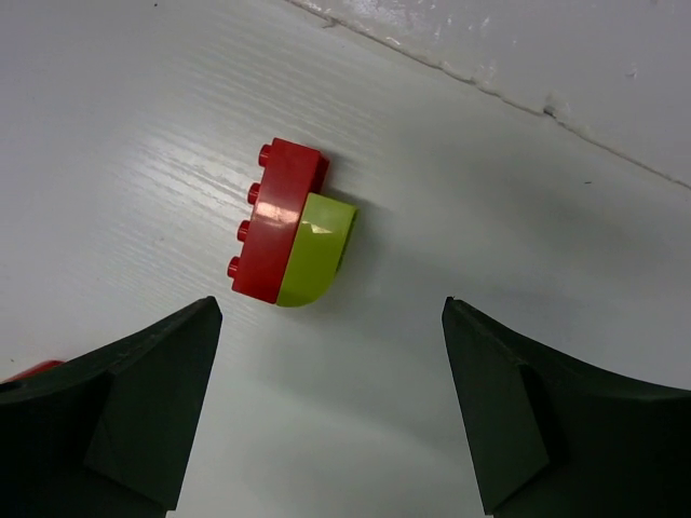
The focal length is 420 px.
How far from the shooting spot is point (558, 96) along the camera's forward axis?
0.577ft

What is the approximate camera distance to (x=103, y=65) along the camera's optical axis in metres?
0.193

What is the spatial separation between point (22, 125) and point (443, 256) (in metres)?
0.208

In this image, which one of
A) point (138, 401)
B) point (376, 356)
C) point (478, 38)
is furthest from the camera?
point (376, 356)

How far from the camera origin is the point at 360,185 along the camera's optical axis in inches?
7.51

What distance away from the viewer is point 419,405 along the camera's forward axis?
0.667ft

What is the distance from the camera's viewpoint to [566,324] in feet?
0.630

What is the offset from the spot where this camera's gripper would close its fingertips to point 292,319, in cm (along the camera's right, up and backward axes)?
(-2.1, -1.0, -5.3)

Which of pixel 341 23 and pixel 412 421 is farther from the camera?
pixel 412 421

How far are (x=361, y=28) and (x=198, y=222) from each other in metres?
0.113

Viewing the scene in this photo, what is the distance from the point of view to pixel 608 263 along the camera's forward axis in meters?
0.187

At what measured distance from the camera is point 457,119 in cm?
18.3

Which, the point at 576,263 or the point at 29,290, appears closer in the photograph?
the point at 576,263

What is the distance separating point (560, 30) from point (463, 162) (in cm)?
6.4

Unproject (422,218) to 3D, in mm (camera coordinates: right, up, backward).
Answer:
(33, 18, -191)

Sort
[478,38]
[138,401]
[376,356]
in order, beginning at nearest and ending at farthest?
[138,401]
[478,38]
[376,356]

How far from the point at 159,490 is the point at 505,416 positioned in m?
0.086

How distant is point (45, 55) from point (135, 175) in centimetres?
6.8

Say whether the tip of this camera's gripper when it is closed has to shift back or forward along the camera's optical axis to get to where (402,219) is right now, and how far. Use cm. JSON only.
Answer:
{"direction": "forward", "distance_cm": 4.2}

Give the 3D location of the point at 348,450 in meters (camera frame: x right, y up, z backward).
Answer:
(-0.001, -0.095, -0.210)

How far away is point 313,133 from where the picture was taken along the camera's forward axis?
7.44 inches

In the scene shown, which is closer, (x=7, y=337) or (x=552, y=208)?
(x=552, y=208)

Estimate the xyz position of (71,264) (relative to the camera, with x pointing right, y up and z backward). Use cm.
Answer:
(-13.8, -0.3, -20.8)

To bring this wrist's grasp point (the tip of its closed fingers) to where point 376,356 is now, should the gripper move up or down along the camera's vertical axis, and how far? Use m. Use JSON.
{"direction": "down", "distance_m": 0.028}

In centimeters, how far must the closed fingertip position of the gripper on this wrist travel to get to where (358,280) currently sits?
5.0

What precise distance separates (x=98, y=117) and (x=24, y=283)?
0.304 ft

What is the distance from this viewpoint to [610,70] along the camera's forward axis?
173mm
